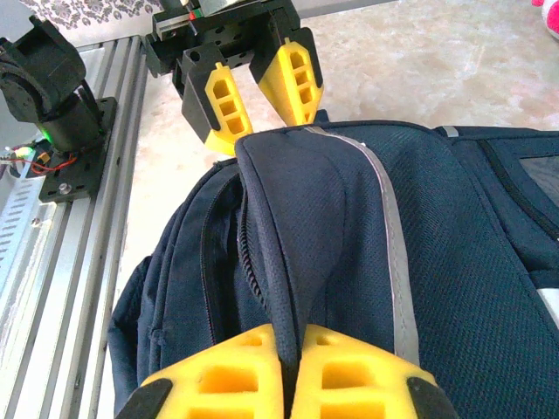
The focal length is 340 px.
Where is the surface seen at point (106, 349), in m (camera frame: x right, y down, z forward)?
(-0.153, 0.121, 0.302)

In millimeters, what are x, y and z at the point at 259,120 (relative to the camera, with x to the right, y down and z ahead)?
(-27, -124, 462)

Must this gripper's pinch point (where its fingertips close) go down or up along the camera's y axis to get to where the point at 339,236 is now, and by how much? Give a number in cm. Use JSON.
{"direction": "up", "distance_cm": 2.7}

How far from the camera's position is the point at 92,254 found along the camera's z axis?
1.192 feet

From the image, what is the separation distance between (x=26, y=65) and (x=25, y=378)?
0.297 metres

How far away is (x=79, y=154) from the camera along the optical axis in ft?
1.459

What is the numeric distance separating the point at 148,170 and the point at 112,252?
117 mm

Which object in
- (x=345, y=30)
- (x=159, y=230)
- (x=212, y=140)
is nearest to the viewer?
(x=212, y=140)

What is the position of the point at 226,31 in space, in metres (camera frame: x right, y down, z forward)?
(-0.033, -0.113, 0.212)

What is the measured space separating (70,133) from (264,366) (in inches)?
17.91

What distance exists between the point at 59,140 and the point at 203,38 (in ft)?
1.036

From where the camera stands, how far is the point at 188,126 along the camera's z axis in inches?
18.65

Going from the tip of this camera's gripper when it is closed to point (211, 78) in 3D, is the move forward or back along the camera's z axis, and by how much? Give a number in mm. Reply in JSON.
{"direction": "forward", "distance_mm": 112}

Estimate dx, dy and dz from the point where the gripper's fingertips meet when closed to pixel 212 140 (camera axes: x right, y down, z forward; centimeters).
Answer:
(-4.4, -8.2, 12.8)

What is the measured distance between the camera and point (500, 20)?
543mm

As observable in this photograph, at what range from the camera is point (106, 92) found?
1.804ft

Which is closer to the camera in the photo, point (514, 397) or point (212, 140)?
point (514, 397)

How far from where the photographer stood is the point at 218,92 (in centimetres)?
21.4

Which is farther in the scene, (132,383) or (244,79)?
(244,79)

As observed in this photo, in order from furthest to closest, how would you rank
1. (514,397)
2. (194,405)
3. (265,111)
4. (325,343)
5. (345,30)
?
(345,30)
(265,111)
(514,397)
(325,343)
(194,405)

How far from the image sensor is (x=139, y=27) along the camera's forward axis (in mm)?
655

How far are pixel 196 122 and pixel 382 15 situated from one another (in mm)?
526

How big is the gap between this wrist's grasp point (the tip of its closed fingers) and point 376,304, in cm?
4.7

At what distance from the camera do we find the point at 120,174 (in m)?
0.435

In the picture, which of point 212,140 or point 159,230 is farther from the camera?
point 159,230

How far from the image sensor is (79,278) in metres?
0.348
